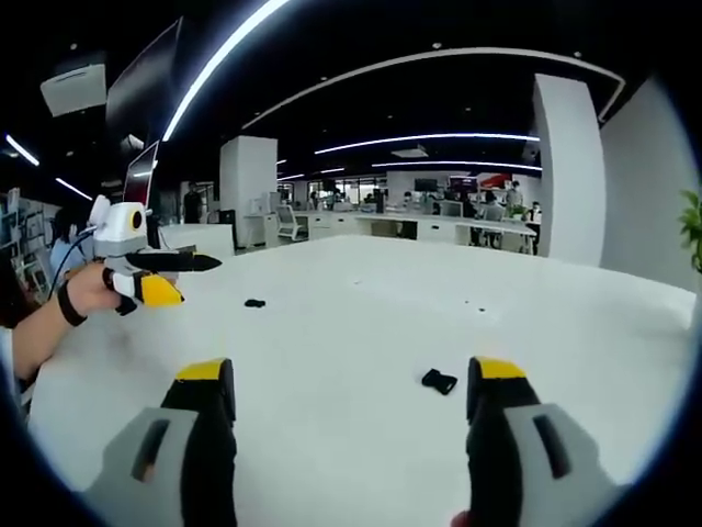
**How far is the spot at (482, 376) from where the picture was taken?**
0.08 metres

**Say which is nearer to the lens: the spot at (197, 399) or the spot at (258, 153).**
The spot at (197, 399)

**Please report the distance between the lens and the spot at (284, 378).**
0.19 metres

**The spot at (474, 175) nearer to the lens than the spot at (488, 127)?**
Nope

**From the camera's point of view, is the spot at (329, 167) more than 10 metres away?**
Nope

